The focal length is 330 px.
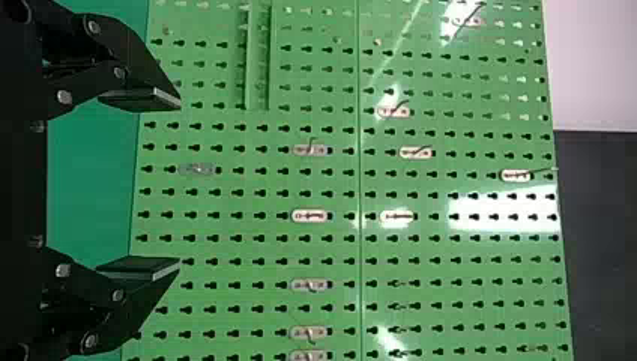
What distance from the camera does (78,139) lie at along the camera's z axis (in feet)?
2.34

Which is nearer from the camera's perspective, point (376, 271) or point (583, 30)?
point (376, 271)

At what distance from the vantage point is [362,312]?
72.9 cm

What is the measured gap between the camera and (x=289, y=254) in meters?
0.73

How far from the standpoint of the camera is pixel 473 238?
78.2 cm

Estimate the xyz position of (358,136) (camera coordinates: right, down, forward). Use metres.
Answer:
(0.098, -0.112, 0.780)

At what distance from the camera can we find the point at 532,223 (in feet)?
2.60

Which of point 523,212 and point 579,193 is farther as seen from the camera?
point 579,193

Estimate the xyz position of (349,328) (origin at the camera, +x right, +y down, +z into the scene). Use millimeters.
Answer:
(71, 327, 725)

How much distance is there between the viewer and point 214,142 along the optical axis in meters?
0.75

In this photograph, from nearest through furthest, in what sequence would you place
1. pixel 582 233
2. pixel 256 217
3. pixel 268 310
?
pixel 268 310, pixel 256 217, pixel 582 233

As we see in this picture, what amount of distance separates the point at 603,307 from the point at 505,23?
0.81 metres

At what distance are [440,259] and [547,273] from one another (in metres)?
0.27

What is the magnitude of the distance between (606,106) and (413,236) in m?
0.79

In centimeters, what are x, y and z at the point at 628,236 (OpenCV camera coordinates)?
(86.8, 15.1, 89.8)

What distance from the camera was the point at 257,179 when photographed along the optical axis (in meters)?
0.74

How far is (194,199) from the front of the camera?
72.7 cm

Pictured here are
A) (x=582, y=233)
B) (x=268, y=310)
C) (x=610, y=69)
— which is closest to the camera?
(x=268, y=310)

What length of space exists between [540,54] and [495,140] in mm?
275

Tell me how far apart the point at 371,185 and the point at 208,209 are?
0.38m

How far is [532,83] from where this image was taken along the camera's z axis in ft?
2.75

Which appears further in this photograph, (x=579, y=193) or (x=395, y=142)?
(x=579, y=193)

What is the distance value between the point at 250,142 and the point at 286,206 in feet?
0.56
